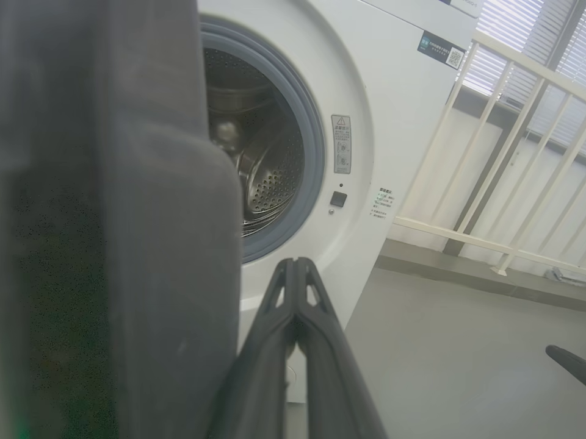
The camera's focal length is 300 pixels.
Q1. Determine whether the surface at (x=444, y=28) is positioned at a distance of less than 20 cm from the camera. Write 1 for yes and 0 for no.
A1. 0

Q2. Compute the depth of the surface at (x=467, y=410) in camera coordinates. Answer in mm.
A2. 728 mm.

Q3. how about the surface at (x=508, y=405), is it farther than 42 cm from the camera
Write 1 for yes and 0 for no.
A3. 1

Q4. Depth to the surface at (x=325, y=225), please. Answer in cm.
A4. 46.6 cm.

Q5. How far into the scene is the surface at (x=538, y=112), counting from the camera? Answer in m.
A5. 1.275 m.

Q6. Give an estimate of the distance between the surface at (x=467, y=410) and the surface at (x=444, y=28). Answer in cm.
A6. 86.2 cm.

